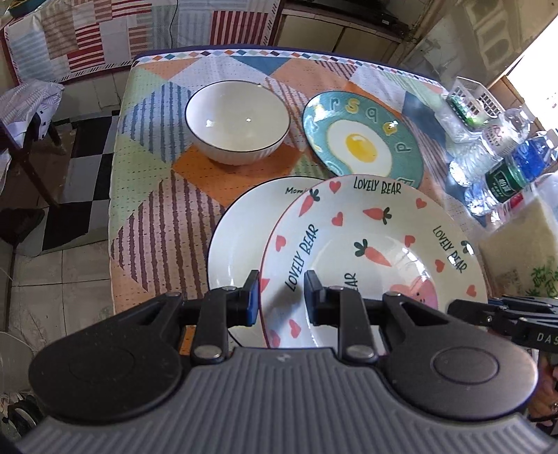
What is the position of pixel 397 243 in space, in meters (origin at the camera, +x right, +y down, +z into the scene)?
(0.101, 0.024, 0.212)

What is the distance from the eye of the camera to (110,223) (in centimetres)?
24.5

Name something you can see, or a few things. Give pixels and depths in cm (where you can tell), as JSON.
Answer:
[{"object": "small clear basket", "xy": [467, 101]}, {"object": "patchwork tablecloth", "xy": [160, 196], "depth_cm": 27.1}, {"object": "white bowl", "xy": [237, 122], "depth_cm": 30.7}, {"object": "plain white plate", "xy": [241, 238], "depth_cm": 24.3}, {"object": "teal fried-egg plate", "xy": [363, 140], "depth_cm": 38.0}]

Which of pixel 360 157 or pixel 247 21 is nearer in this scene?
pixel 360 157

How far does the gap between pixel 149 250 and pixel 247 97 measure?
8.41 inches

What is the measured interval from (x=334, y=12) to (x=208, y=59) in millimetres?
1049

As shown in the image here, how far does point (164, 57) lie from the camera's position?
1.239 ft

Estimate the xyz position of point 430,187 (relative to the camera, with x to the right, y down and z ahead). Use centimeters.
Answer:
(24.8, -4.7, 38.4)

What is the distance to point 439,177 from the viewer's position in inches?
16.00

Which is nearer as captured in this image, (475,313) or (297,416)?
(297,416)

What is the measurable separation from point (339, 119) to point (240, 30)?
0.956m

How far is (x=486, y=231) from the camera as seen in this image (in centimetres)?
38.2

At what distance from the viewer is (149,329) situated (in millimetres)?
66

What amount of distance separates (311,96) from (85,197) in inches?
44.24

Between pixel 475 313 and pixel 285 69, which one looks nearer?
pixel 475 313

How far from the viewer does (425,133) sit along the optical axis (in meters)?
0.453

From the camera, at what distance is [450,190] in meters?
0.400

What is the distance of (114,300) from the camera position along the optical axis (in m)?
0.211
